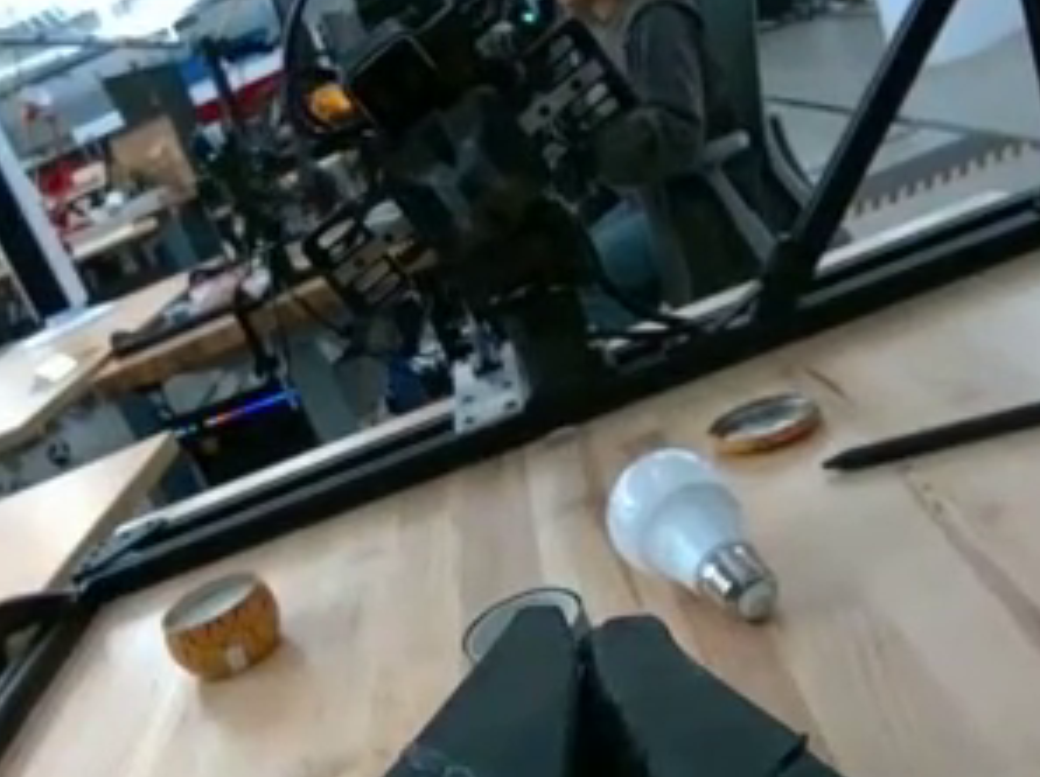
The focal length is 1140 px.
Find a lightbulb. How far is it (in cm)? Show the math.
Position in the image: (674, 509)
Edges: (614, 487), (754, 552)
Size in the image = sqrt((754 - 614)^2 + (552 - 487)^2) = 154 px
Real size: about 6.9 cm
Depth = focal length * real size / size in the image = 1140 * 6.9 / 154 = 51.1 cm
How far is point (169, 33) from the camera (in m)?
4.643
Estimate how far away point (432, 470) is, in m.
0.770
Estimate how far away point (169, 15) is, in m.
4.631
